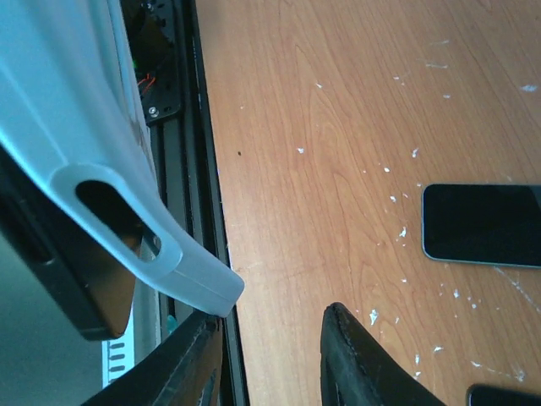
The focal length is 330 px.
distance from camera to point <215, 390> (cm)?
8.9
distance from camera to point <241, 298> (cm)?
32.7
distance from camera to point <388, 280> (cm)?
29.5
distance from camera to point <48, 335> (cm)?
37.4
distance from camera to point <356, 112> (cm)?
35.3
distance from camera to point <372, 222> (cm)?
31.4
